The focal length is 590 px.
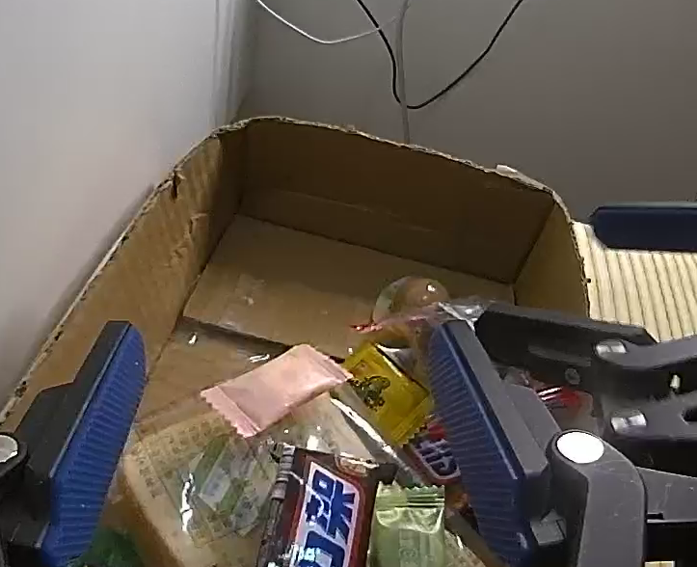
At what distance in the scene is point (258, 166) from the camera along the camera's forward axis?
0.967ft

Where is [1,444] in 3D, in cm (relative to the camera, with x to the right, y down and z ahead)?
(-5.0, 2.6, 7.5)

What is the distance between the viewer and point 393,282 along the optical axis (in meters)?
0.296

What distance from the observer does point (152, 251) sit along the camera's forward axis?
22.7cm

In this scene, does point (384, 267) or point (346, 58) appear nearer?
point (384, 267)

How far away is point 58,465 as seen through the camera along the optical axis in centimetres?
7.4

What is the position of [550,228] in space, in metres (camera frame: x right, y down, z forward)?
(0.097, -0.024, 0.272)

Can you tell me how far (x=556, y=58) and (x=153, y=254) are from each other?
0.542 metres

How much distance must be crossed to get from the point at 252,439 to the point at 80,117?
0.193 metres

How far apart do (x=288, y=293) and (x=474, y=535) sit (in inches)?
5.63

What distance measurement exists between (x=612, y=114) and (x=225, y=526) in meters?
0.650

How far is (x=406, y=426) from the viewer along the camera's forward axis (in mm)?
215

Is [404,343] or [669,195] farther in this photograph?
[669,195]

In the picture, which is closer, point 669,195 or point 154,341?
point 154,341

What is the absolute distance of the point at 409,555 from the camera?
163 mm

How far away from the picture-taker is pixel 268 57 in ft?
2.086

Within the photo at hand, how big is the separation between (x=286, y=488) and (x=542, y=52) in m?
0.589

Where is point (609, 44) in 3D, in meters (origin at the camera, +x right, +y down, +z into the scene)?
(0.301, -0.253, 0.582)

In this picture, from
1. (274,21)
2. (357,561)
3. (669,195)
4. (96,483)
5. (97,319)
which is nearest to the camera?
(96,483)

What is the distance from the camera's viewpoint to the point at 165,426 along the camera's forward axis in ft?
0.578

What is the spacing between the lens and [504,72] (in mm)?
623

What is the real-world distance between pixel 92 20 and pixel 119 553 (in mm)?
238

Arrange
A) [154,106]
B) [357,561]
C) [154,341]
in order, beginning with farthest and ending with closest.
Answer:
[154,106], [154,341], [357,561]
